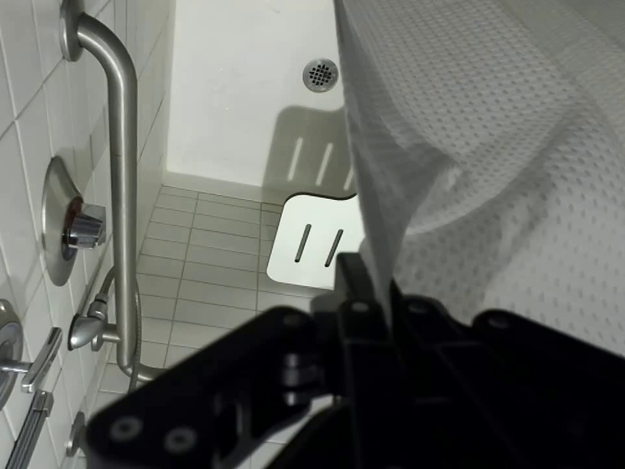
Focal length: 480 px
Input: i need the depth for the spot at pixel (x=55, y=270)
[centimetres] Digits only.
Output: 62.7
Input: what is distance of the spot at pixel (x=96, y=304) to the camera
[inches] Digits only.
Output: 33.1
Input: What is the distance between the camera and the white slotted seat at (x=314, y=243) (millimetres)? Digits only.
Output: 1362
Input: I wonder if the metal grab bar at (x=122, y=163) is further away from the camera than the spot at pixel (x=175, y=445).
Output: yes
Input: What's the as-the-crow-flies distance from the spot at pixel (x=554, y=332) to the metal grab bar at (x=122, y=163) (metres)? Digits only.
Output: 0.672
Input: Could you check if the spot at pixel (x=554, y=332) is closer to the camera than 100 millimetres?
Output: no
